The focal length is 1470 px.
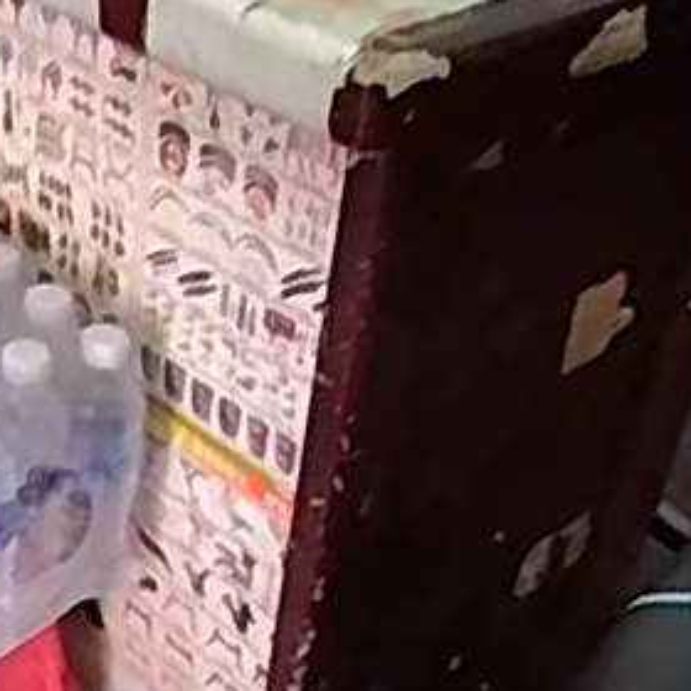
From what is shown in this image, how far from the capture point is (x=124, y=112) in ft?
3.155

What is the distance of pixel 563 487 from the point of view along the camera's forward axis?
1.158 meters

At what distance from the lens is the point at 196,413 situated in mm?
1022

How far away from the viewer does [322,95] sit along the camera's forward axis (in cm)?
65.7

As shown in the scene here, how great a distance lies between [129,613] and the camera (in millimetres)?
1169

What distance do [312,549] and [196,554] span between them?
211 millimetres

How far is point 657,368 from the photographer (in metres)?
1.159

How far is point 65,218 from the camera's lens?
1047 millimetres

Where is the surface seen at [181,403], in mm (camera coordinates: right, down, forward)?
(-115, 41, 1027)

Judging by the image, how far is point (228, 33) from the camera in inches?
26.90

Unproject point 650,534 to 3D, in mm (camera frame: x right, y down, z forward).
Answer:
(277, 174, 1376)

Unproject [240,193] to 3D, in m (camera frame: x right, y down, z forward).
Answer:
(-0.065, -0.093, 0.911)

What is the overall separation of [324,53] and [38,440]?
396mm

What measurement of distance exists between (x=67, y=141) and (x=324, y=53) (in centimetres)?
41.1

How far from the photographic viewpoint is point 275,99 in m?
0.680
